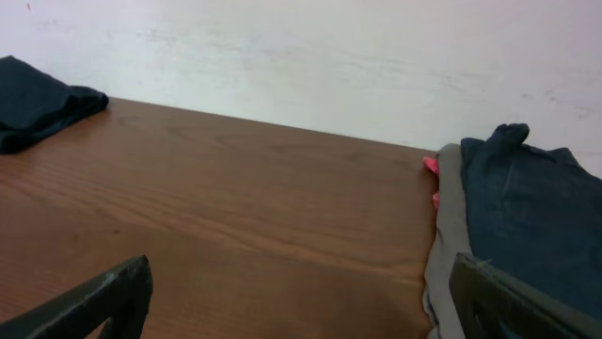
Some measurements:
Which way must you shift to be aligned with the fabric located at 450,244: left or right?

right

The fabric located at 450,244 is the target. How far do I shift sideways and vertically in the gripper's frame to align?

right: 16 cm and down: 14 cm

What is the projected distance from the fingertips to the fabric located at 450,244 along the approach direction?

19 cm

